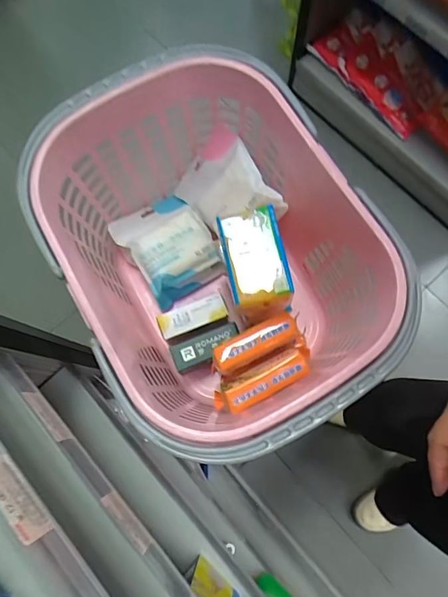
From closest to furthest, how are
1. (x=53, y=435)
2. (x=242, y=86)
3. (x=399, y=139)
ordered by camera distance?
(x=53, y=435) → (x=242, y=86) → (x=399, y=139)

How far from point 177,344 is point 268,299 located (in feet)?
0.56

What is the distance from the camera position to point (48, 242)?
0.42m

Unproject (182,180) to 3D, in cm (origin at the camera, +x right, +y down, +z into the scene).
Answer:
(-6.2, -17.6, 61.3)

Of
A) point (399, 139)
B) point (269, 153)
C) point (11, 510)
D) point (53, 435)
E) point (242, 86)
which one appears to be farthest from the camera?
point (399, 139)

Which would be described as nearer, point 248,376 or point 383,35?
point 248,376

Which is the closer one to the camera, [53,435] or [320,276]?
[53,435]

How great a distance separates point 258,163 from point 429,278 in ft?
2.62

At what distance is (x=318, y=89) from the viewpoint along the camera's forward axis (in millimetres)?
1162

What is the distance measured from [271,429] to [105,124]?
1.241ft

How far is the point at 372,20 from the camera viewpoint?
1.12 m

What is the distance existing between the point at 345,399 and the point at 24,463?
0.29 meters

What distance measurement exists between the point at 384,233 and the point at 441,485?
0.23m

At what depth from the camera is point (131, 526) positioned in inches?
13.66

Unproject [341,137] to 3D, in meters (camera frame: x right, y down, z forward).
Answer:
(0.339, -0.463, 1.182)

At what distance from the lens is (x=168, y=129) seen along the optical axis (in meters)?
0.54

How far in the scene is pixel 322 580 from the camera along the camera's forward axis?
835 millimetres

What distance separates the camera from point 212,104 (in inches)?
19.80

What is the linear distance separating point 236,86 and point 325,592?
917 mm

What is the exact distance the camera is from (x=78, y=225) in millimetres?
520

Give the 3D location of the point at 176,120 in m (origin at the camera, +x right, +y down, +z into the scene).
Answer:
(-0.061, -0.227, 0.526)

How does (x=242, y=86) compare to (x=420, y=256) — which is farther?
(x=420, y=256)

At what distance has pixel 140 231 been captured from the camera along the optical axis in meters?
0.61
